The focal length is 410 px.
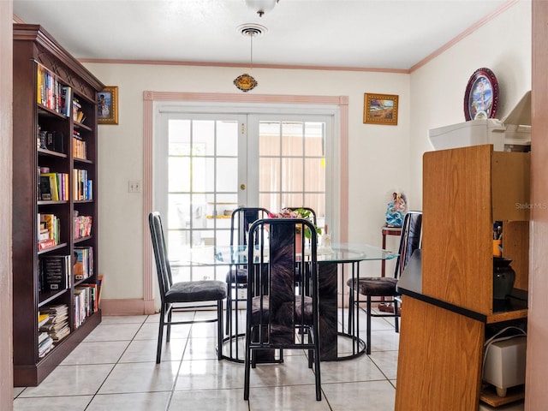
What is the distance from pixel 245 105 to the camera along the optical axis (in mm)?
4109

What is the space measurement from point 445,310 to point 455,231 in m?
0.27

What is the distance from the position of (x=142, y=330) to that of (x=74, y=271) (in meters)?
0.76

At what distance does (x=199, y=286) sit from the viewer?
2912mm

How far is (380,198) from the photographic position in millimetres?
4230

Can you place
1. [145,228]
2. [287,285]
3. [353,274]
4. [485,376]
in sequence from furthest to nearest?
[145,228], [353,274], [287,285], [485,376]

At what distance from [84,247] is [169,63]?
1902 mm

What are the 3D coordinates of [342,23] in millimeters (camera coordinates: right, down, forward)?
(521, -1391, 3121)

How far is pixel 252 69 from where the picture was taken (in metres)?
4.05

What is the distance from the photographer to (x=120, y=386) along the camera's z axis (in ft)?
8.06

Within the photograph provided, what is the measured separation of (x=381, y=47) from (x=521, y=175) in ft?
8.83

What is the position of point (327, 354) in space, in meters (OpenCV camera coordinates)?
(0.37, 1.03, 2.83)

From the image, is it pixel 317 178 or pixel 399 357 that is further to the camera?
pixel 317 178

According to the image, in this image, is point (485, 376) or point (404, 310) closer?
point (485, 376)

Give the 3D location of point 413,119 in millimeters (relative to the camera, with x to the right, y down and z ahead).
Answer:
(1426, -876, 4156)

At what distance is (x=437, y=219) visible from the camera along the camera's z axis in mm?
1416

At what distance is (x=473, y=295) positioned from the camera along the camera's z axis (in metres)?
1.27

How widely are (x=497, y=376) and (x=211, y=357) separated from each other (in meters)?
2.07

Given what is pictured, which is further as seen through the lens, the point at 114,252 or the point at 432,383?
the point at 114,252

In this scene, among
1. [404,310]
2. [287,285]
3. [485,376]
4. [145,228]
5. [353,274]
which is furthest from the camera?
[145,228]

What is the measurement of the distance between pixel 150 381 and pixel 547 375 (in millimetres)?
2152

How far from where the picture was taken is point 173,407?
221 centimetres

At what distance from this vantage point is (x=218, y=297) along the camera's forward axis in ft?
9.11
